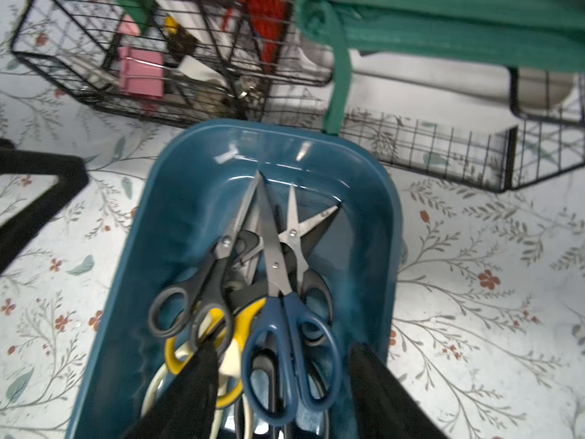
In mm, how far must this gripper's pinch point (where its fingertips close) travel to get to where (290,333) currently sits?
79

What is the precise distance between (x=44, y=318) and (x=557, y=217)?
450mm

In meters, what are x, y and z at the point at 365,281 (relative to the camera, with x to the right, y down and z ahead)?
(0.055, 0.044, 0.190)

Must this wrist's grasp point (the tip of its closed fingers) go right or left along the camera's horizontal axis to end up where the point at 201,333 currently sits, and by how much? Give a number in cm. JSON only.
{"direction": "left", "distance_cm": 6.7}

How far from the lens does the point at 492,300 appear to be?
0.198 metres

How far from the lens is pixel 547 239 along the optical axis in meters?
0.202

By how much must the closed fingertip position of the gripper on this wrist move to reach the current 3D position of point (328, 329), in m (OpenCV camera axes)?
(0.027, 0.024, 0.083)

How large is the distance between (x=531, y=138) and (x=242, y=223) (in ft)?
0.846

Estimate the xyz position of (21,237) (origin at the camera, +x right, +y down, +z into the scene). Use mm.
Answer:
(-123, 8, 108)

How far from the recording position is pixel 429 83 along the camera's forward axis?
0.171 m

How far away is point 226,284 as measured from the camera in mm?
198

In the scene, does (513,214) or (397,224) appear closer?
(397,224)

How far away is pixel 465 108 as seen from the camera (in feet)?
0.600

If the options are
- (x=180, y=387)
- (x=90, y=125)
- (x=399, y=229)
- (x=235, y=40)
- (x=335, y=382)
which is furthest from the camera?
(x=90, y=125)

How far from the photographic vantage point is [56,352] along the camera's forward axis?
21.4cm

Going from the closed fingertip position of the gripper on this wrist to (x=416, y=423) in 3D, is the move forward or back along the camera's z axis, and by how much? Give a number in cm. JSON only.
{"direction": "back", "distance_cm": 3.8}

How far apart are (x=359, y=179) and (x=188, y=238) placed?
0.150m

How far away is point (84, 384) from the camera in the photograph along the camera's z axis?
14.5 centimetres

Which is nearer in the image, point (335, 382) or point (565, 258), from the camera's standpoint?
point (335, 382)

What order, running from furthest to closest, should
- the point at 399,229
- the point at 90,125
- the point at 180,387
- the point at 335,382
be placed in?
1. the point at 90,125
2. the point at 335,382
3. the point at 399,229
4. the point at 180,387

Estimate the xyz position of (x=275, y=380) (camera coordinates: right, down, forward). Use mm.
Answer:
(-13, 113, 187)

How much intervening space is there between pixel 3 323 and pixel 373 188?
345 millimetres

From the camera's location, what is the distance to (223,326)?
0.600 ft

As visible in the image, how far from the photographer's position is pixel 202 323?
18.5 cm

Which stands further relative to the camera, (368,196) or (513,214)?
(513,214)

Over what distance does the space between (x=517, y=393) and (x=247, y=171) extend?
26.2 cm

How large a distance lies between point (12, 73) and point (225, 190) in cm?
29.2
